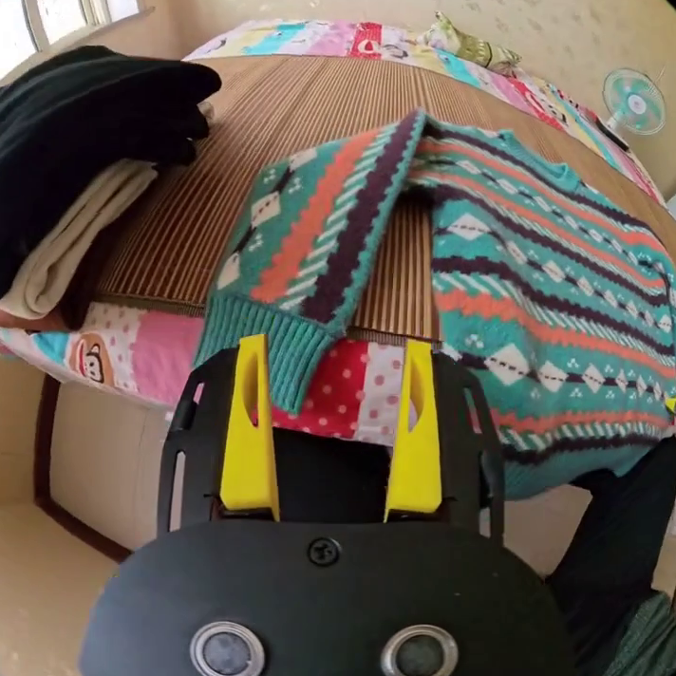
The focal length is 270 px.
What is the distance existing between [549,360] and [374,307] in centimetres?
24.0

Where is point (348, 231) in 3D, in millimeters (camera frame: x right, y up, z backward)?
(12, 118, -286)

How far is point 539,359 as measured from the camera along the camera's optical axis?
280 millimetres

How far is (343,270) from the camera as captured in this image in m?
0.280

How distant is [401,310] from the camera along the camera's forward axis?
29.3 cm

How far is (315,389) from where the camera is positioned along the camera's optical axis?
26.8cm

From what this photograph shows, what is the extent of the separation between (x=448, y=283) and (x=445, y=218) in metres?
0.099

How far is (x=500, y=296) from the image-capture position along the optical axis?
10.55 inches

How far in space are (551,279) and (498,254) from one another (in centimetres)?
13.7

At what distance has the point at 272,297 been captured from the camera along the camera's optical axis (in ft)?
0.907

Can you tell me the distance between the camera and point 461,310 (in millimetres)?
278

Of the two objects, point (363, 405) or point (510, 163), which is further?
point (510, 163)

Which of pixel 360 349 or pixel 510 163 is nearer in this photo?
pixel 360 349

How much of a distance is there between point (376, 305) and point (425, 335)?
0.063m

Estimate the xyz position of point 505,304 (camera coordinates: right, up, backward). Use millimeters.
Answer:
(186, 38, -265)

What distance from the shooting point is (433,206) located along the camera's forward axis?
34.0 centimetres

